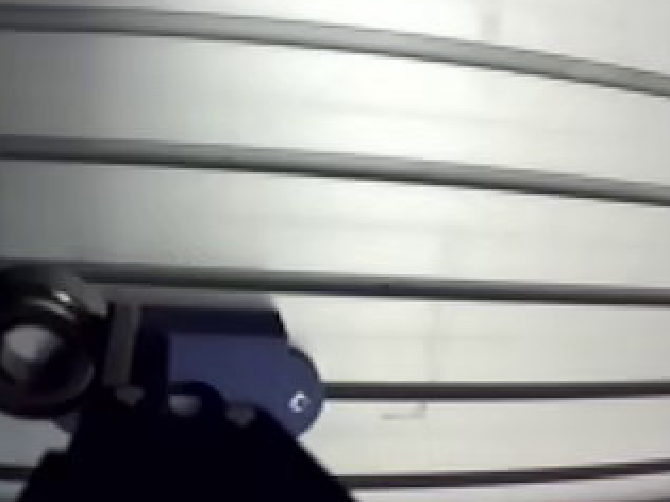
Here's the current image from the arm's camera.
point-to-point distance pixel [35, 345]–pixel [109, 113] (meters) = 0.146
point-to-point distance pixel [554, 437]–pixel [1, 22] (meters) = 0.316
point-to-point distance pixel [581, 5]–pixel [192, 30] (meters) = 0.161
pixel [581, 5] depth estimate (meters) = 0.320
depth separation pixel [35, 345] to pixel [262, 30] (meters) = 0.133
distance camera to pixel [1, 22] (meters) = 0.275
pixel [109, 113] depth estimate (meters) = 0.293
